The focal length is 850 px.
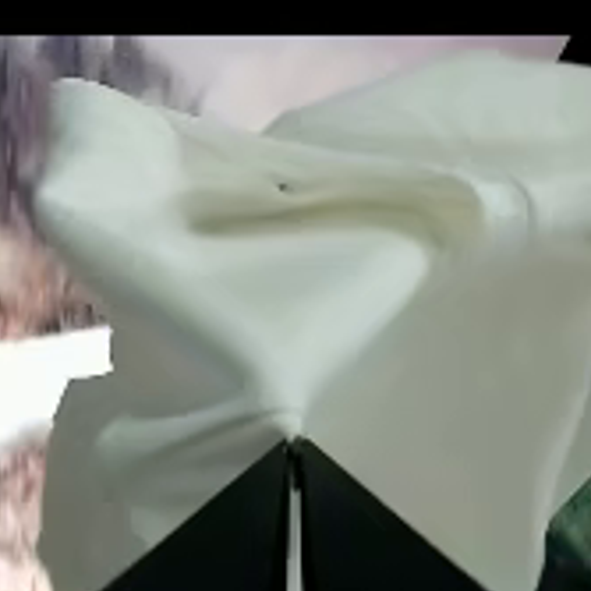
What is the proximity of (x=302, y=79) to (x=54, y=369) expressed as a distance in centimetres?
39.7

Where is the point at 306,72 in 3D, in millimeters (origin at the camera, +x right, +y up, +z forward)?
(10, 217, 841)

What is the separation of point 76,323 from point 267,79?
1.069ft

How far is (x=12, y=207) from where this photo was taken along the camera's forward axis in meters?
0.64

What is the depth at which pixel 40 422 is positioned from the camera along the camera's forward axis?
56.7cm

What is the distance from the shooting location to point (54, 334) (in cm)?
60.5

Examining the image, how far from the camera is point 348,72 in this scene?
2.860 ft

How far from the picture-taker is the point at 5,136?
661 mm

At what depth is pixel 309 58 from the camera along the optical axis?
85.1cm

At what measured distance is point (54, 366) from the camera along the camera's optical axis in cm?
59.1

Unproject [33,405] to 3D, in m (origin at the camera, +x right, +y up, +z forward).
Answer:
(-0.178, -0.075, 0.571)

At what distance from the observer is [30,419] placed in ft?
1.85

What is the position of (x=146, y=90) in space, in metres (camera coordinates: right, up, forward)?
(-0.128, 0.176, 0.739)

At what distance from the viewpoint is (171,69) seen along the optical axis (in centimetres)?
76.0
